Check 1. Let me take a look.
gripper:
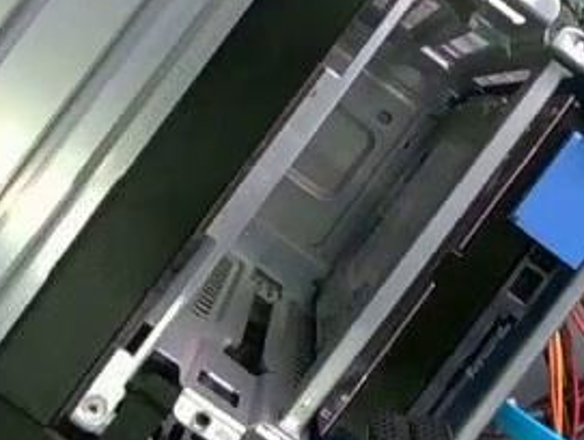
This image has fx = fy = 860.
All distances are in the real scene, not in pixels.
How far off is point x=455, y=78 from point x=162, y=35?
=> 12.2cm
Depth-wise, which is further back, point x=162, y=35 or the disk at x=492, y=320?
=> point x=162, y=35
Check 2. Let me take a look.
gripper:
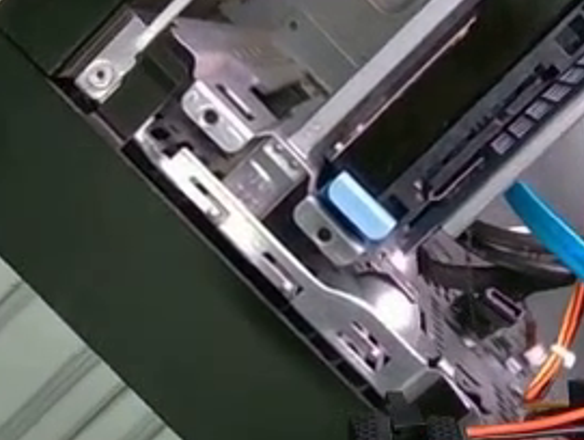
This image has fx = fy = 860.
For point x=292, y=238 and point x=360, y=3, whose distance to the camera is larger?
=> point x=360, y=3
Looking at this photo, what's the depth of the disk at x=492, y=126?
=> 18.6cm
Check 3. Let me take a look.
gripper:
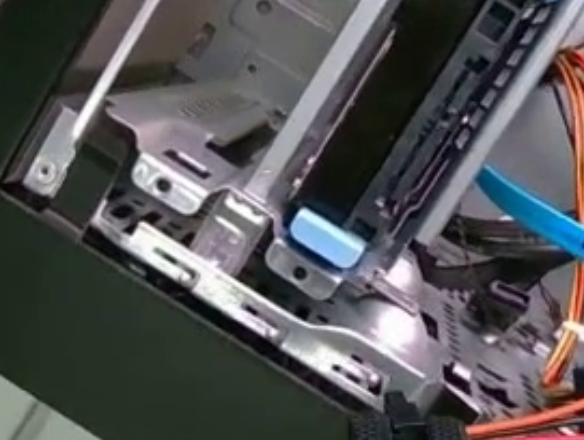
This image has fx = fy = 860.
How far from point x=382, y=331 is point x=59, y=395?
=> 7.2cm
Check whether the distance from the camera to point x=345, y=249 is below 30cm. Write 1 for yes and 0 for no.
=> 1
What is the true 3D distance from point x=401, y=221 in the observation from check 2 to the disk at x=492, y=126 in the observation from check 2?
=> 2.9cm
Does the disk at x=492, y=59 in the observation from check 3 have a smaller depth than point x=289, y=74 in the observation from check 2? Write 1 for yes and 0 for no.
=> 1
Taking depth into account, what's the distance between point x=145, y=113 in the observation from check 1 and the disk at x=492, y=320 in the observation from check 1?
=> 19.8cm
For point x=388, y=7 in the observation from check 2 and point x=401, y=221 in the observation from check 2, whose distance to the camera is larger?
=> point x=388, y=7 in the observation from check 2
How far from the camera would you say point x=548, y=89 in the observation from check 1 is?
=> 19.4cm
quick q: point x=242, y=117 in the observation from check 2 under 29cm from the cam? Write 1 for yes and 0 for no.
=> 1
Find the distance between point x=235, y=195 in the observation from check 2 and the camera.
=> 19.2cm
